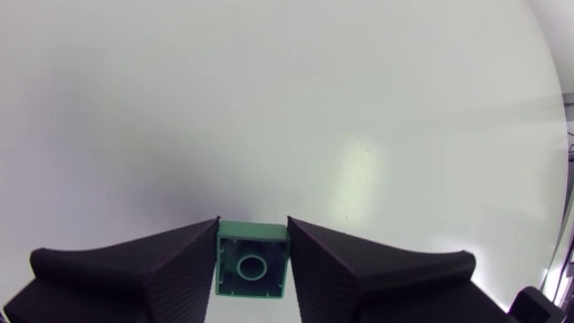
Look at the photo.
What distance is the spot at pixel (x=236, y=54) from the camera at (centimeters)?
13.7 centimeters

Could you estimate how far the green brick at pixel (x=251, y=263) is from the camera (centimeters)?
11.5 centimeters

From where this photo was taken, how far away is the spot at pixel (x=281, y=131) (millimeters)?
144 millimeters

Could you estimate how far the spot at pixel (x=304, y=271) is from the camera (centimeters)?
8.7 centimeters

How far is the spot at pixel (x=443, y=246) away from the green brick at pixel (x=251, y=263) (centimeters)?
16.8 centimeters

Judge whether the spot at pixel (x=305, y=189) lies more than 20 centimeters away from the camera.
nope

